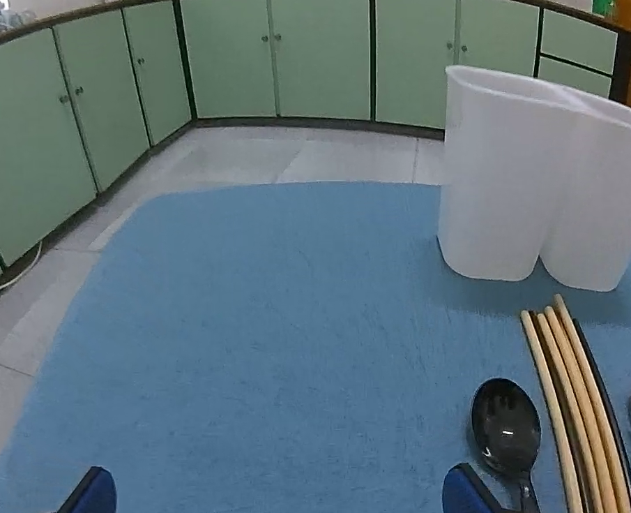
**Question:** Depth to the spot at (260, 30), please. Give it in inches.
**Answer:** 72.0 in.

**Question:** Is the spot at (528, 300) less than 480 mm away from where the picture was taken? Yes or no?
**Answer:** Yes.

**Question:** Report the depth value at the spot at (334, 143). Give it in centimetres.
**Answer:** 188.4 cm.

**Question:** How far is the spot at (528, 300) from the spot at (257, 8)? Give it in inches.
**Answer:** 77.6 in.

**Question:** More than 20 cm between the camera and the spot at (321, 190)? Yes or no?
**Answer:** Yes.

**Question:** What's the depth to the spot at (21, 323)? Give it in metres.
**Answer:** 0.976 m.

